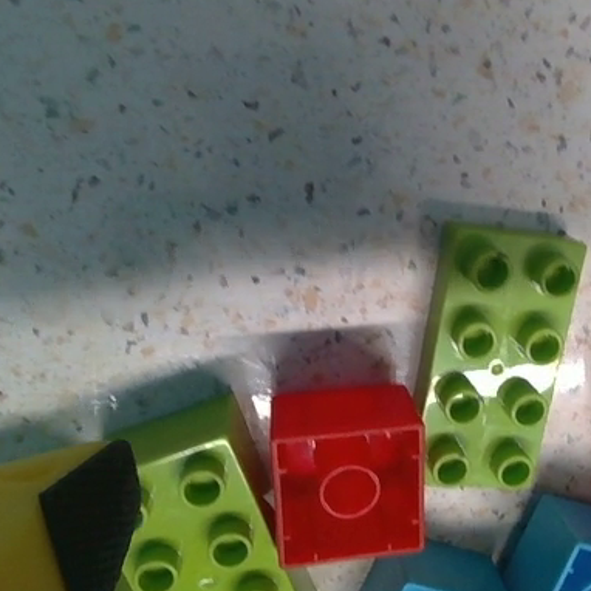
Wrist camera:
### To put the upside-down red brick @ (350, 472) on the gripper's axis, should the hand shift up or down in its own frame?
down

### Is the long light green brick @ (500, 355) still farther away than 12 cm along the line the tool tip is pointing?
Nope.

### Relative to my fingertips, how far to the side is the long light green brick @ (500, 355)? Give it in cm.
2.6 right

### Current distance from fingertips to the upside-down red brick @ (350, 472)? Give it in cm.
3.6

